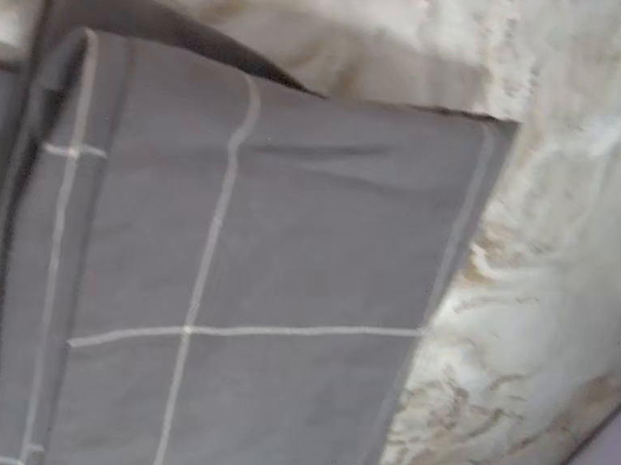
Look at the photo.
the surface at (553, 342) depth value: 325 mm
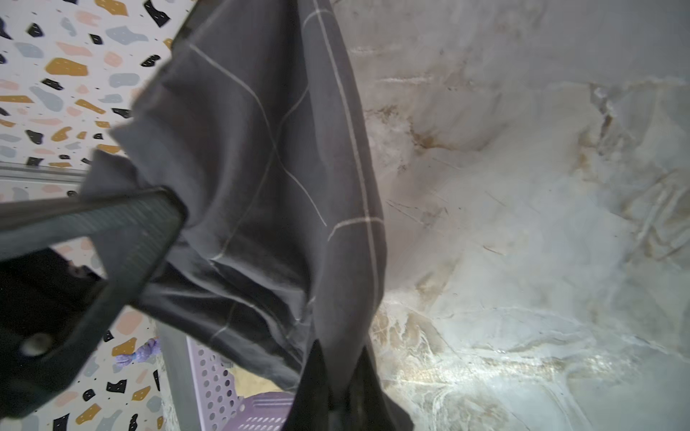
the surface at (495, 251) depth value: 225 mm
